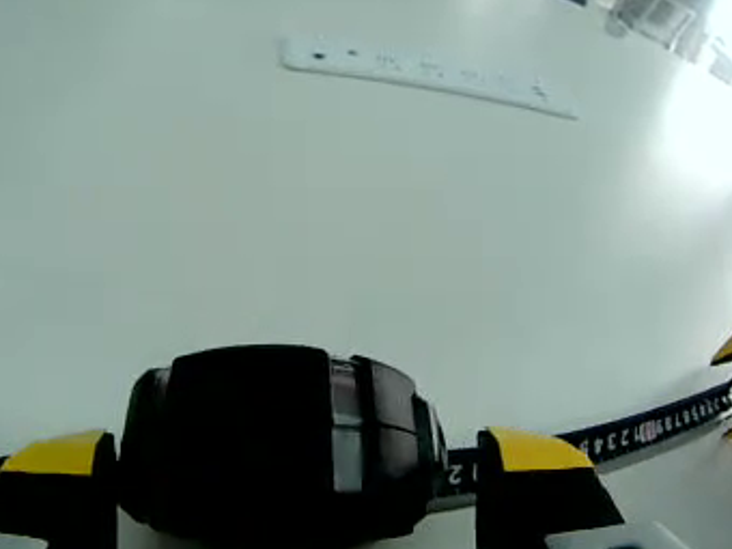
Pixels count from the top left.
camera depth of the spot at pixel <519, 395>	20.6 centimetres.
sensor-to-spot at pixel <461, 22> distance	49.6 centimetres.
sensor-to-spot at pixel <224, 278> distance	20.1 centimetres.
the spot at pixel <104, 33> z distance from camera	29.8 centimetres.
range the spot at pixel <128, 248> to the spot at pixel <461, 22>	48.5 centimetres.
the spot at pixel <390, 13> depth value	45.0 centimetres.
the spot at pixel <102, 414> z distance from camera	14.9 centimetres.
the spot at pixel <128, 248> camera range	19.4 centimetres.
